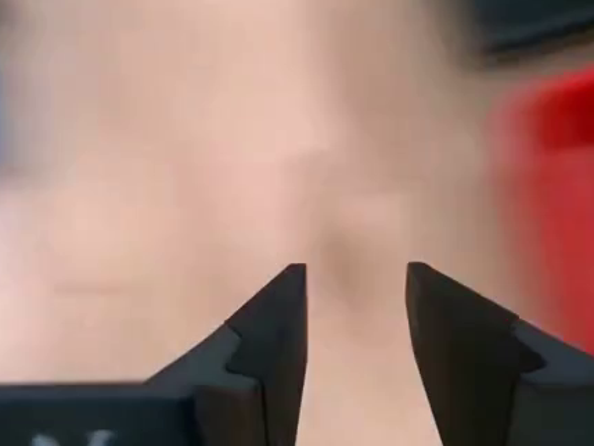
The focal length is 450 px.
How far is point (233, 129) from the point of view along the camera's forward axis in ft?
1.176

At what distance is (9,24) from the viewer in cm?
39.0

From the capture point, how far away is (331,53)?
1.168 feet

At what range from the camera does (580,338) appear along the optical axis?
315 millimetres

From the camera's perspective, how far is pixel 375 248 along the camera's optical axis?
13.28 inches

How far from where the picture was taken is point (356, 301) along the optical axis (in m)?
0.335

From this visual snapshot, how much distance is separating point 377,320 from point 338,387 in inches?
2.21

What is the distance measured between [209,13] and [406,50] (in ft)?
0.538

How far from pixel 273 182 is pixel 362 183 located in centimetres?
6.8

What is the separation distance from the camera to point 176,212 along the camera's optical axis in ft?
1.171

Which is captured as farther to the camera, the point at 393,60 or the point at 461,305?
the point at 393,60

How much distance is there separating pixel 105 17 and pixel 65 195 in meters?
0.153

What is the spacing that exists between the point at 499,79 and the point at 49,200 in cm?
37.0

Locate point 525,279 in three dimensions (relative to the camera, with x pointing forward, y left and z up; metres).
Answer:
(0.323, -0.169, -0.041)

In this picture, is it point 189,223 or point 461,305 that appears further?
point 189,223

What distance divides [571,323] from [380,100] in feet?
0.716

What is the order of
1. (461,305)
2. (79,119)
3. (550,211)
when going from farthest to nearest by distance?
(79,119)
(550,211)
(461,305)

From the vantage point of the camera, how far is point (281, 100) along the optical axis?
1.169ft

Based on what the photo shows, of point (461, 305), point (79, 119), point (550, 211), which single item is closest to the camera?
point (461, 305)

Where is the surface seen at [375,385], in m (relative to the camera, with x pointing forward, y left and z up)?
(0.328, -0.058, -0.119)

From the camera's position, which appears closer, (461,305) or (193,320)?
(461,305)

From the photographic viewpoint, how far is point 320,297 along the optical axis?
33.8cm

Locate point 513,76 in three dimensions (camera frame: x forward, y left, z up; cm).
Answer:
(33.9, -16.9, 11.4)
